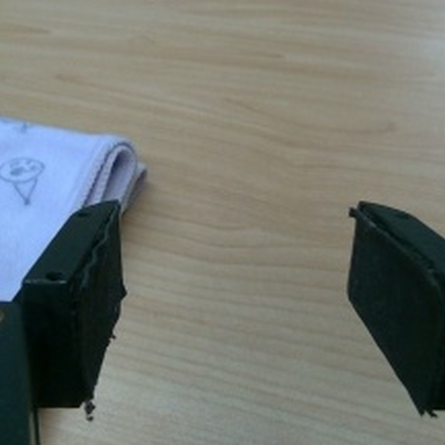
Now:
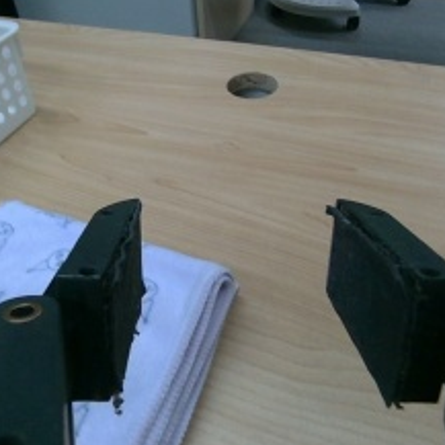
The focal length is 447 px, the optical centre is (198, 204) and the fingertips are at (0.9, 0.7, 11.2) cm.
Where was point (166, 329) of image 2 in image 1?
[51, 207]
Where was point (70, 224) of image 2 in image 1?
out of view
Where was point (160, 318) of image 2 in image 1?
[45, 198]
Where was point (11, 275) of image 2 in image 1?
out of view
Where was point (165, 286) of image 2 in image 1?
[52, 164]
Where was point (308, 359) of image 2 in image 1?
[227, 240]
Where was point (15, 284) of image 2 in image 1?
out of view
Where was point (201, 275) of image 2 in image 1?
[95, 147]
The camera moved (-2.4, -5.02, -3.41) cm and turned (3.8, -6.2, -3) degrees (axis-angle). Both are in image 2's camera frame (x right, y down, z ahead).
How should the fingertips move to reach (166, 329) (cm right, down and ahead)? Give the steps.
In image 1: (51, 207)
Lens distortion: small
Corrected for the turn = (51, 207) rotated by (-3.8, 6.2, 3) degrees = (102, 230)
Disparity in y = 230 - 329 = -99 px
Pixels from centre = 230 - 204 = 26 px
Depth = (focal length × move down - pixels from centre × move ahead) / disparity = (447 × (-5.02) - 26 × (-3.41)) / (-99) = (-2243.94 - (-88.66)) / (-99) = -2155.28 / (-99) = 21.8 cm
Right of the camera = (x - centre x) × depth / focal length = (166 - 198) × 21.8 / 447 = -1.6 cm
Down from the camera = (y - centre y) × depth / focal length = (329 - 204) × 21.8 / 447 = 6.1 cm
From the fingertips = (right, down, depth) - fingertips = (-1.6, 6.1, 21.8) - (0.9, 0.7, 11.2) = (-2.5, 5.4, 10.6) cm
Between the fingers? no
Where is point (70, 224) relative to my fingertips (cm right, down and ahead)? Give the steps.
In image 1: out of view, so can't triangulate
Estimated depth ≈ 27.3 cm
Right of the camera = (x - centre x) × depth / focal length = (70 - 198) × 27.3 / 447 = -7.8 cm
Down from the camera = (y - centre y) × depth / focal length = (224 - 204) × 27.3 / 447 = 1.2 cm
From the fingertips = (right, down, depth) - fingertips = (-7.8, 1.2, 27.3) - (0.9, 0.7, 11.2) = (-8.7, 0.5, 16.1) cm
Between the fingers? no
